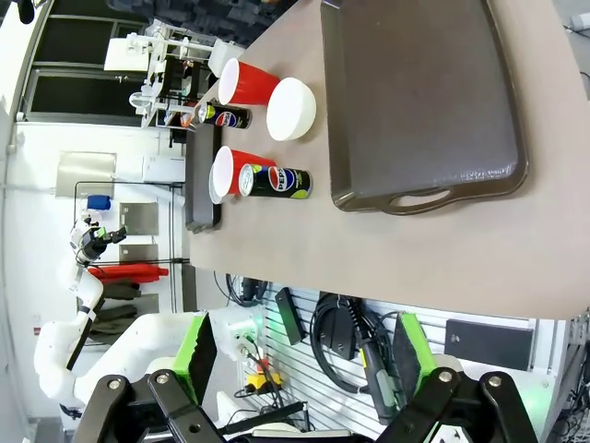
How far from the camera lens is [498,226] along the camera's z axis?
1.006 ft

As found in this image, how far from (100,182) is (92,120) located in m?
0.706

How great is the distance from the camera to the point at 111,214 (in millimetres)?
3513

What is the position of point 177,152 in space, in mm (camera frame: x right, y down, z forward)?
(-1464, -909, 3771)

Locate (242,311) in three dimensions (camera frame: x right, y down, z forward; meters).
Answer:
(-0.181, 0.265, 1.038)

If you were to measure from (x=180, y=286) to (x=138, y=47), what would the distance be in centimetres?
282.3

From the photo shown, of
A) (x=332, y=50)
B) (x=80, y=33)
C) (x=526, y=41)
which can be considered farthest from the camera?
(x=80, y=33)

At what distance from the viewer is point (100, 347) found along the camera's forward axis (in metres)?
3.353

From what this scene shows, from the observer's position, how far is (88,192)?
3.235 meters

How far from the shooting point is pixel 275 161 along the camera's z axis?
2.204 feet

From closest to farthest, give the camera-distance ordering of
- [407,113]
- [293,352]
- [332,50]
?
[407,113]
[332,50]
[293,352]

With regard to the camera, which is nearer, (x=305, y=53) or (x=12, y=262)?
(x=305, y=53)

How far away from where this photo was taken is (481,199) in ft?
1.054

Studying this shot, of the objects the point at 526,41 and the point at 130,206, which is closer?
the point at 526,41

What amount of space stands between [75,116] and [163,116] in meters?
1.130

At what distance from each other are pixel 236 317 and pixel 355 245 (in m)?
0.651

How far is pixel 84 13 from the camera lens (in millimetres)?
2705

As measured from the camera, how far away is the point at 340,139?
0.486m

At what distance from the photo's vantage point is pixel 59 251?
3.086m

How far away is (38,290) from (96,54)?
107.63 inches

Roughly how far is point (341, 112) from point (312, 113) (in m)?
0.067

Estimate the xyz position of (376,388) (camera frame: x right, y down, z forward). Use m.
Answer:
(0.145, 0.299, 0.570)

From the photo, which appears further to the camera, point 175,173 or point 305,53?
point 175,173
